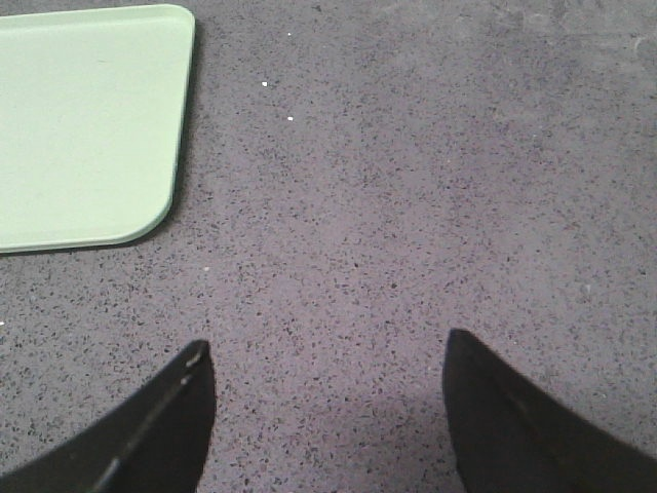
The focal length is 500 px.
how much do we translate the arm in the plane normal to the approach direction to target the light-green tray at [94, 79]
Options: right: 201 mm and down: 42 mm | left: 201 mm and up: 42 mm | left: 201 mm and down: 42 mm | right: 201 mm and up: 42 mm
left: 201 mm and up: 42 mm
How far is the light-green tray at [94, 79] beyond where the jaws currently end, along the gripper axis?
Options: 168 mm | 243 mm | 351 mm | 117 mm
351 mm
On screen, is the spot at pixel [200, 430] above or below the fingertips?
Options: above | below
below
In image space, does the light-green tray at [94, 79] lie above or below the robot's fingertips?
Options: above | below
above
